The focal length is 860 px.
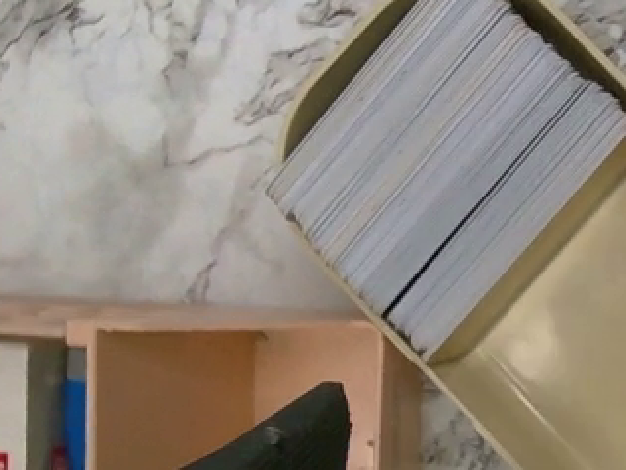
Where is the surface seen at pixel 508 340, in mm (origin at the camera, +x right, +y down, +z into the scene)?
(64, 35, 277)

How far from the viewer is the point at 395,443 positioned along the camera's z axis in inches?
10.48

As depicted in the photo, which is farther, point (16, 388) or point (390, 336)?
point (16, 388)

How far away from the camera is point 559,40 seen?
0.245m

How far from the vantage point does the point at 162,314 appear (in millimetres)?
275

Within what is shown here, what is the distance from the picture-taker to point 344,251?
0.241 meters

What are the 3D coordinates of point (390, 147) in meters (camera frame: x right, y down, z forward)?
(0.021, -0.024, 0.237)

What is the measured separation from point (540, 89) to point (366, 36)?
6.1 cm

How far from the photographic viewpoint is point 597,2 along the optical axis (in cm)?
27.4

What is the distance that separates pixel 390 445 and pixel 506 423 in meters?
0.036

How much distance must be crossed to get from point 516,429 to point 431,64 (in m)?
0.114

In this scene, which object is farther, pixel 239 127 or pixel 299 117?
pixel 239 127

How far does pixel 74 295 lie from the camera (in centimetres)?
34.7

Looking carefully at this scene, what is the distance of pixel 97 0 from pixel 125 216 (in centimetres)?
8.0

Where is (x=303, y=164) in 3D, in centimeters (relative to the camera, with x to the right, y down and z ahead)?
(-0.2, -1.9, 24.8)

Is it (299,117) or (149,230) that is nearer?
(299,117)

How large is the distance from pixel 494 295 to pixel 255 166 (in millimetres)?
118

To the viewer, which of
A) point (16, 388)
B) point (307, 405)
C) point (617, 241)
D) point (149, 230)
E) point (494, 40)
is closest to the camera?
point (307, 405)

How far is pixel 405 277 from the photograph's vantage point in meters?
0.233

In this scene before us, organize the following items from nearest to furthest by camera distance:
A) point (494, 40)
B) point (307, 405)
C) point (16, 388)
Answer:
1. point (307, 405)
2. point (494, 40)
3. point (16, 388)

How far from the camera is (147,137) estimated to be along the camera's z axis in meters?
0.337

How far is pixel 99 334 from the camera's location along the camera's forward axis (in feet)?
0.771

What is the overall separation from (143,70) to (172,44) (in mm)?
15
